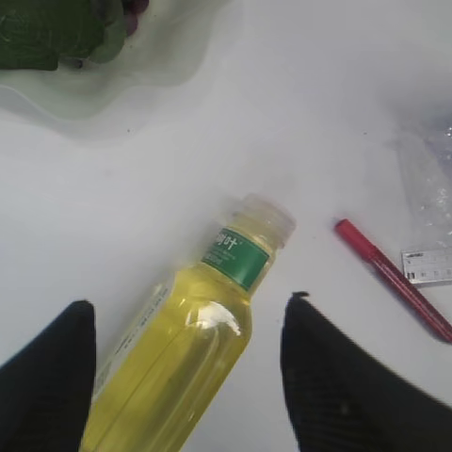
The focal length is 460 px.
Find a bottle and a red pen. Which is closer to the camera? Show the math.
Bottle: at (171, 362), depth ~ 27.6 cm
Red pen: at (389, 273), depth ~ 34.7 cm
Depths: 27.6 < 34.7
Answer: bottle
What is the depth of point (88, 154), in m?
0.333
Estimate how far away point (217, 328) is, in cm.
28.2
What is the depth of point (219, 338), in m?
0.281
